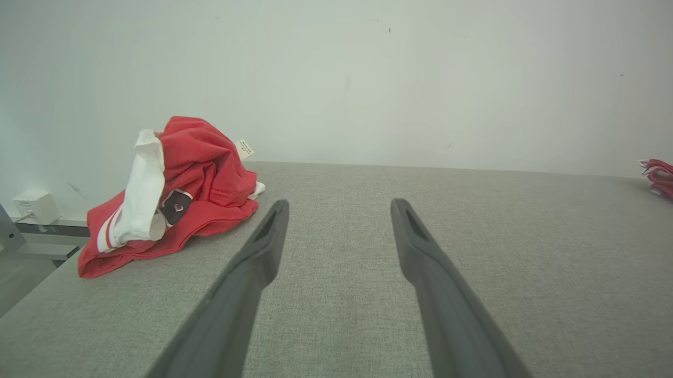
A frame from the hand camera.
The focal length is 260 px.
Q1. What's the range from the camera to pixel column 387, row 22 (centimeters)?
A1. 51.1 cm

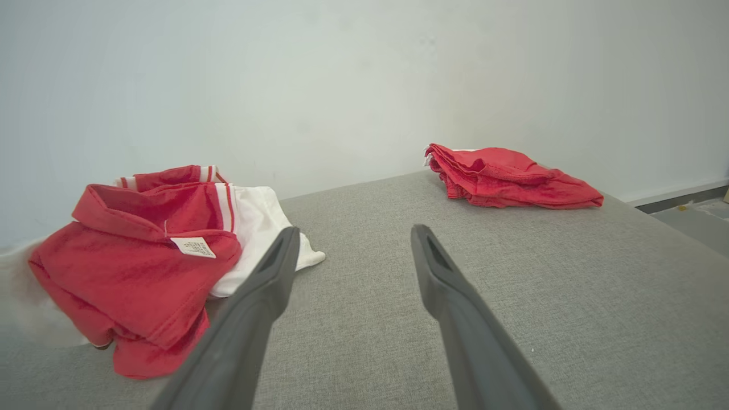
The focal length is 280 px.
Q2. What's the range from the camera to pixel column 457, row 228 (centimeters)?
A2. 31.0 cm

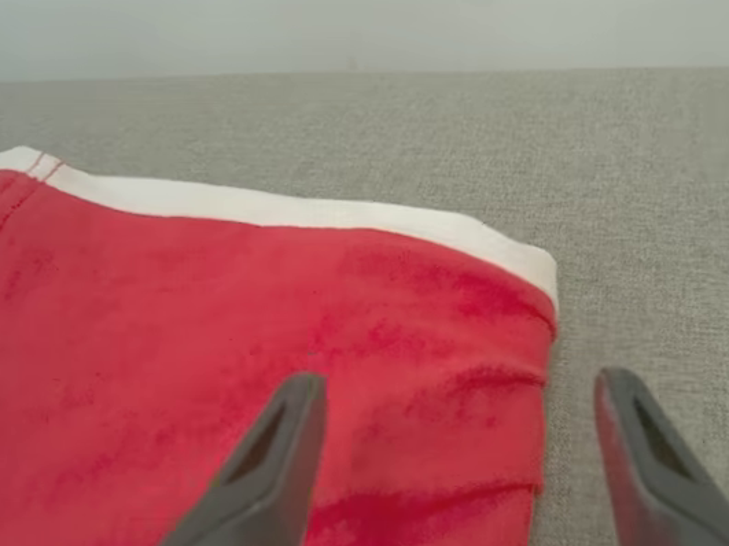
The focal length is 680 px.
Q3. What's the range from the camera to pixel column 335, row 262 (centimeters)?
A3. 16.3 cm

